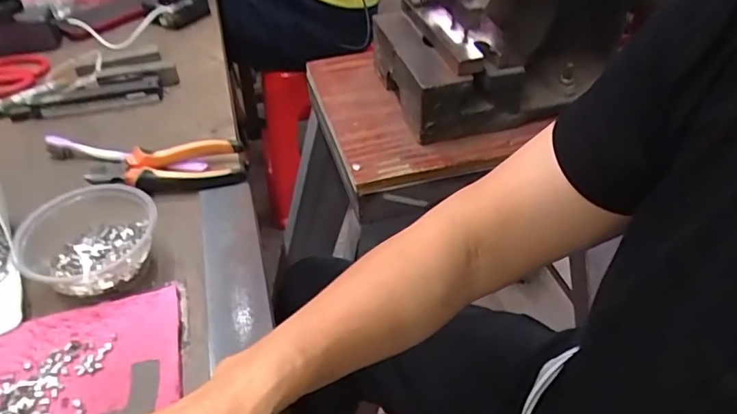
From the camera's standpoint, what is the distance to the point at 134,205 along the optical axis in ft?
1.540

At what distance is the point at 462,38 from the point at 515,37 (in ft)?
0.267

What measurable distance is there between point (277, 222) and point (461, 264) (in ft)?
3.804

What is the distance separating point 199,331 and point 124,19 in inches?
24.34

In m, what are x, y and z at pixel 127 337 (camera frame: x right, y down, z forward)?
(-0.182, 0.098, 0.401)

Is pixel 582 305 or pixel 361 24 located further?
pixel 361 24

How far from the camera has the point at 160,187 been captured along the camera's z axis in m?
0.525

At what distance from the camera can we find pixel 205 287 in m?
0.447

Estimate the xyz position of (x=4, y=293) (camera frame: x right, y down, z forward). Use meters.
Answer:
(-0.292, 0.070, 0.427)

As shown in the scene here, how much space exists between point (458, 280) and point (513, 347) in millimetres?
204

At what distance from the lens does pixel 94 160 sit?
22.70 inches

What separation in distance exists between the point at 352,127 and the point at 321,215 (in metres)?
0.332

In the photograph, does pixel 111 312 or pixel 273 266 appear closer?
pixel 111 312

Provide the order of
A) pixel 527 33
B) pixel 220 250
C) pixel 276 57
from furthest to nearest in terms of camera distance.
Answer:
pixel 276 57, pixel 527 33, pixel 220 250

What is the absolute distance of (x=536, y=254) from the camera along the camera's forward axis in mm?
380

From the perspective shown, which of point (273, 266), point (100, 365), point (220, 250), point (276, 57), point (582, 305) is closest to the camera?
point (100, 365)

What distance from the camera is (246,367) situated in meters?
0.311

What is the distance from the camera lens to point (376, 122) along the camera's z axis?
683 millimetres

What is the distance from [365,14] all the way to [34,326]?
3.305 ft

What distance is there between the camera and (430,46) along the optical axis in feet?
2.173

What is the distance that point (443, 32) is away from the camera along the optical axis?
680mm

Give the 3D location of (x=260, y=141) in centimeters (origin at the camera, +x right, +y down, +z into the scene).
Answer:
(-35.2, -21.4, 173.2)

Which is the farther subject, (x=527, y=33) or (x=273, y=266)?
(x=273, y=266)
